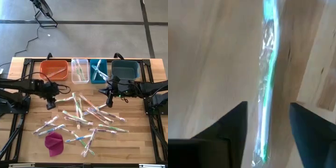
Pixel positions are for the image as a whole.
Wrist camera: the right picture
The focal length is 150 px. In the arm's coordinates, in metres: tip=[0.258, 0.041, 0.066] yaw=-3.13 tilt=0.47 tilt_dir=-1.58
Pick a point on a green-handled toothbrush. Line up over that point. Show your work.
Green-handled toothbrush: pixel (267, 88)
Going straight down, the gripper lands at: (264, 109)
Offset right in the picture ≈ 0.003 m
Offset up in the picture ≈ 0.022 m
Picture right, in the arm's axes = (cos(yaw), sin(yaw)) = (cos(-3.13), sin(-3.13)) = (-1.000, -0.012)
Picture up, in the arm's axes = (-sin(yaw), cos(yaw)) = (0.012, -1.000)
Move = offset right × picture right + offset up × picture up = 0.003 × (-1.000, -0.012) + 0.022 × (0.012, -1.000) = (-0.003, -0.022) m
Goal = tip + move = (0.258, 0.041) + (-0.003, -0.022) = (0.255, 0.019) m
Length of the move = √((-0.003)² + (-0.022)²) = 0.022 m
Lined up before the move (within 0.02 m)? 0.022 ≥ 0.02, so no
